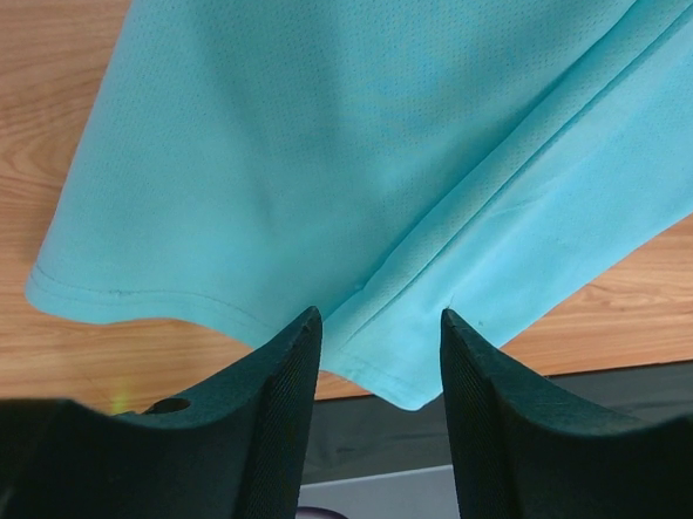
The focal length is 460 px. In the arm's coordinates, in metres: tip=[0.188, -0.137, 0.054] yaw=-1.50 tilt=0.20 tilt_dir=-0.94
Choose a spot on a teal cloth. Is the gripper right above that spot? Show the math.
Teal cloth: at (384, 149)
Going straight down, the gripper lands at: (360, 228)
Offset right in the picture: about 0.009 m
Offset up in the picture: about 0.036 m
Picture right, in the arm's axes = (cos(yaw), sin(yaw)) = (cos(-1.50), sin(-1.50)) = (0.071, -0.997)
Picture up, in the arm's axes = (-sin(yaw), cos(yaw)) = (0.997, 0.071)
Move = offset right * picture right + offset up * picture up = 0.009 * (0.071, -0.997) + 0.036 * (0.997, 0.071) = (0.037, -0.006) m
Goal = tip + move = (0.188, -0.137) + (0.037, -0.006) = (0.225, -0.143) m
Length of the move = sqrt(0.037^2 + (-0.006)^2) = 0.037 m
Lined up (within 0.02 m)? 0.037 >= 0.02, so no
